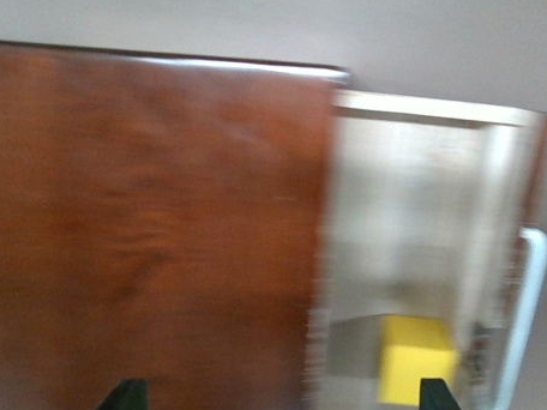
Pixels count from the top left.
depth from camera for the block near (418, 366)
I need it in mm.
About 330 mm.
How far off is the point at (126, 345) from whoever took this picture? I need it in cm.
About 30.8 cm.
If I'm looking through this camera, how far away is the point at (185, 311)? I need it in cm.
About 29.4 cm.
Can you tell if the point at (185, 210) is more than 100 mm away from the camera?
Yes.
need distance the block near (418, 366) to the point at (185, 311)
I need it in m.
About 0.173 m.
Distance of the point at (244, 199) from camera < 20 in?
Yes.
